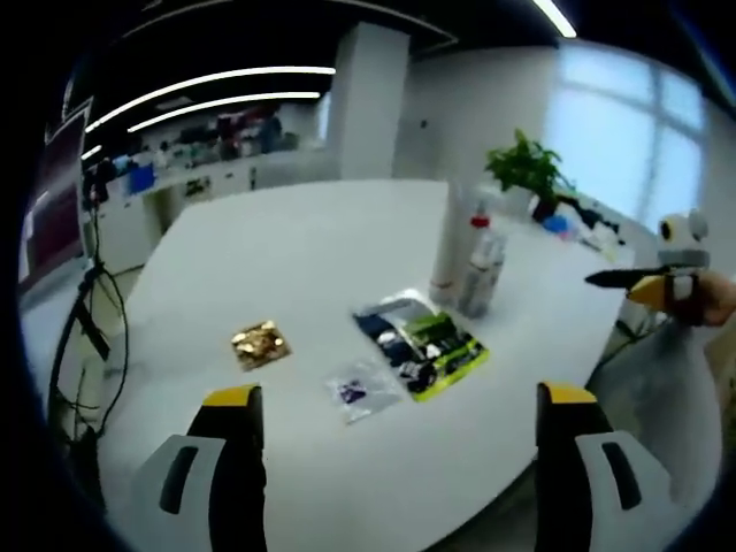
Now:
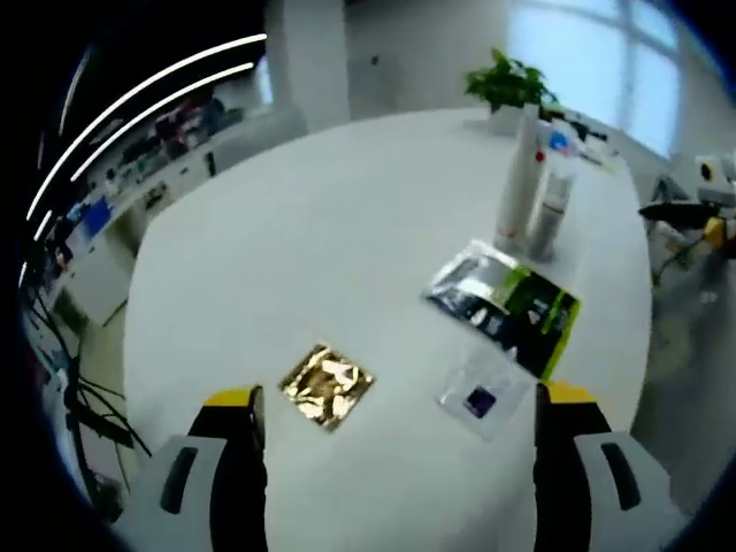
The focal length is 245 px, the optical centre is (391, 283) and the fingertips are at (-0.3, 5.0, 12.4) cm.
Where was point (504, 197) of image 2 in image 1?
[437, 253]
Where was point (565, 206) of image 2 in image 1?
[494, 267]
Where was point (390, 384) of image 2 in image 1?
[300, 359]
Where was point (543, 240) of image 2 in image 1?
[468, 296]
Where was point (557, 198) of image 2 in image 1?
[481, 257]
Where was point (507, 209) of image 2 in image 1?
[437, 263]
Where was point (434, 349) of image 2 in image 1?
[339, 349]
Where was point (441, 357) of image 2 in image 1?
[341, 355]
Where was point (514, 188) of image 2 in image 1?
[444, 245]
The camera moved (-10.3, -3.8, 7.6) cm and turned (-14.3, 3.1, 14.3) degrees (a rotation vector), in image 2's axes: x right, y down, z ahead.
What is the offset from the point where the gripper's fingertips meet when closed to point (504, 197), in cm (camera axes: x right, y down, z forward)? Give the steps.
Same point in image 1: (437, 253)
Lens distortion: too large to triangulate
Estimated depth ≈ 24.0 cm
Right of the camera ≈ 12.6 cm
Down from the camera ≈ -9.6 cm
From the fingertips = (right, down, depth) − fingertips = (12.6, -9.6, 24.0) − (-0.3, 5.0, 12.4) = (12.9, -14.6, 11.6) cm
Between the fingers? no
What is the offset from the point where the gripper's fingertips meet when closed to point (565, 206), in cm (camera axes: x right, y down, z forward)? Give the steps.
Same point in image 1: (494, 267)
Lens distortion: too large to triangulate
Estimated depth ≈ 21.1 cm
Right of the camera ≈ 19.3 cm
Down from the camera ≈ -8.5 cm
From the fingertips = (right, down, depth) − fingertips = (19.3, -8.5, 21.1) − (-0.3, 5.0, 12.4) = (19.6, -13.5, 8.7) cm
Between the fingers? no
